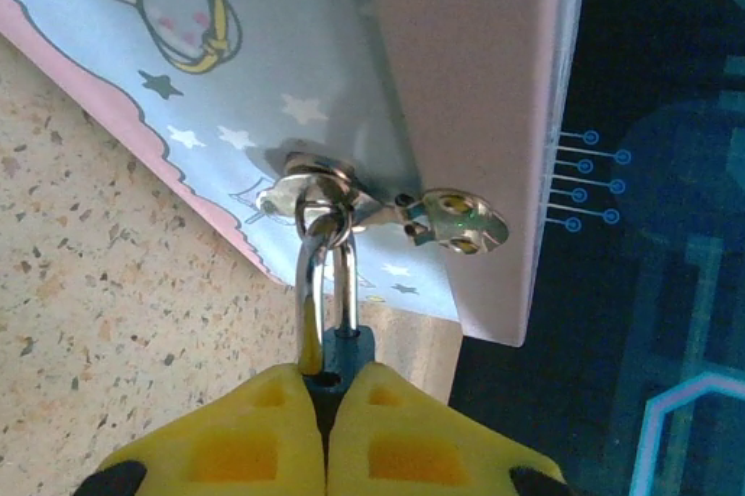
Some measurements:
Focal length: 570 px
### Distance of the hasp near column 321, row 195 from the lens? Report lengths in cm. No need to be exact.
9

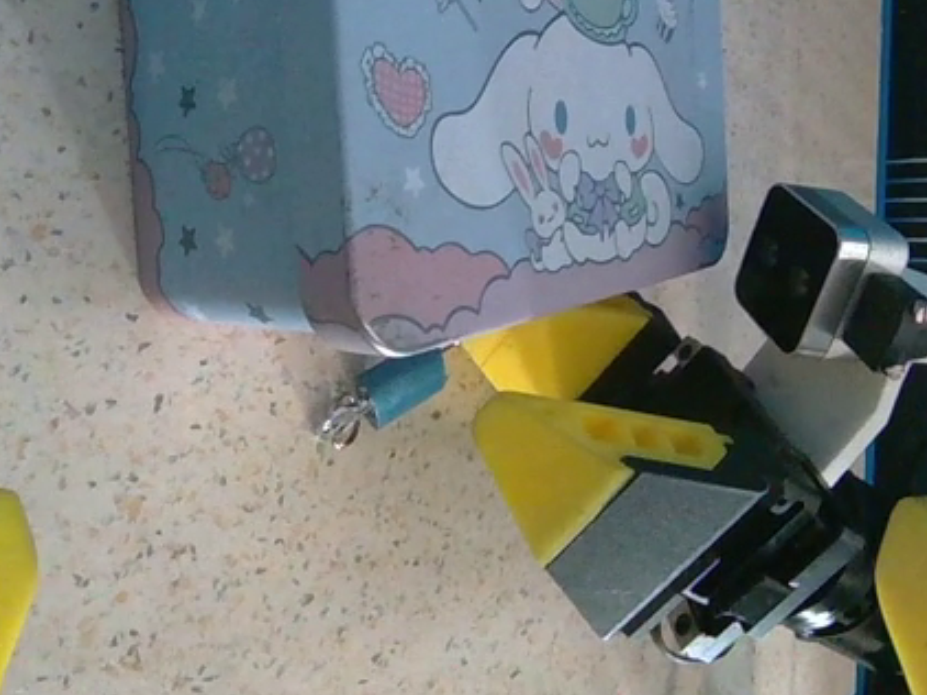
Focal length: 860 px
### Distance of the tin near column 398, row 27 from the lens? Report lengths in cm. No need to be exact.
16

